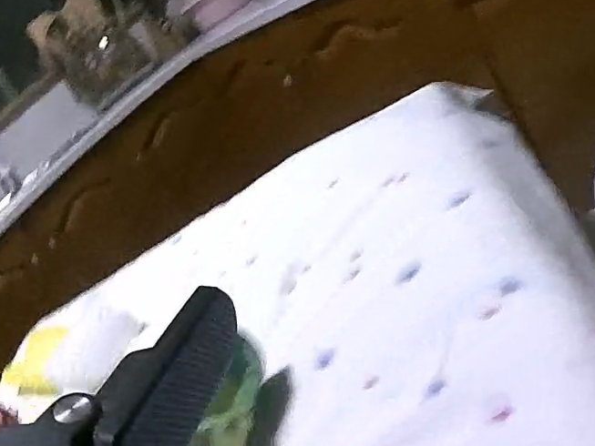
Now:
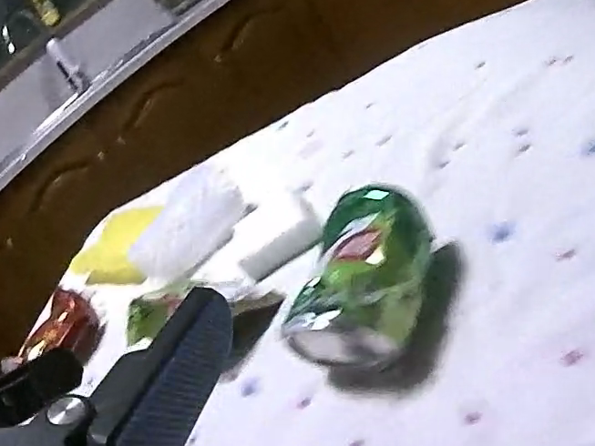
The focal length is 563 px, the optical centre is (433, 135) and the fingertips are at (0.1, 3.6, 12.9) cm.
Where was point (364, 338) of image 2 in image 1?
out of view
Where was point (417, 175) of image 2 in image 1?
[271, 298]
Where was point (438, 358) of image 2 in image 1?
out of view
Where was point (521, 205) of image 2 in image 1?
[344, 332]
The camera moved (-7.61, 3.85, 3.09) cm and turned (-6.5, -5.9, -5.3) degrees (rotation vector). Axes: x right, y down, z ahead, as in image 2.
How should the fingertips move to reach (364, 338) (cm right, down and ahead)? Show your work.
Match in image 1: out of view, so can't triangulate
Estimated depth ≈ 22.4 cm
Right of the camera ≈ -2.9 cm
Down from the camera ≈ 8.5 cm
Offset = (right, down, depth) − fingertips = (-2.9, 8.5, 22.4) − (0.1, 3.6, 12.9) = (-3.0, 4.9, 9.5) cm
Between the fingers? no
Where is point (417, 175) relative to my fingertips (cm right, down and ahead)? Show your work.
Match in image 1: (271, 298)
Lens distortion: too large to triangulate
Estimated depth ≈ 37.5 cm
Right of the camera = (x − centre x) × depth / focal length = (417 − 433) × 37.5 / 563 = -1.1 cm
Down from the camera = (y − centre y) × depth / focal length = (175 − 135) × 37.5 / 563 = 2.7 cm
Offset = (right, down, depth) − fingertips = (-1.1, 2.7, 37.5) − (0.1, 3.6, 12.9) = (-1.2, -0.9, 24.6) cm
Between the fingers? no
